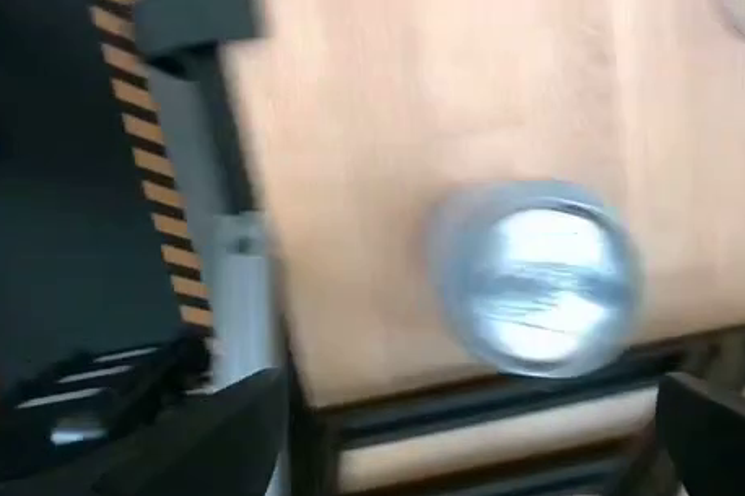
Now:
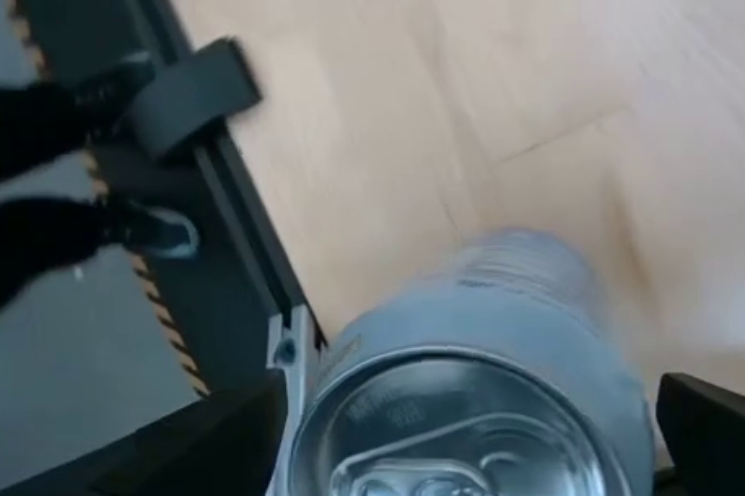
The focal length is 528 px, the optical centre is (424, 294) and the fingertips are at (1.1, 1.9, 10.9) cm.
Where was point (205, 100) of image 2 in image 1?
[202, 24]
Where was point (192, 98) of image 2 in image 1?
[189, 19]
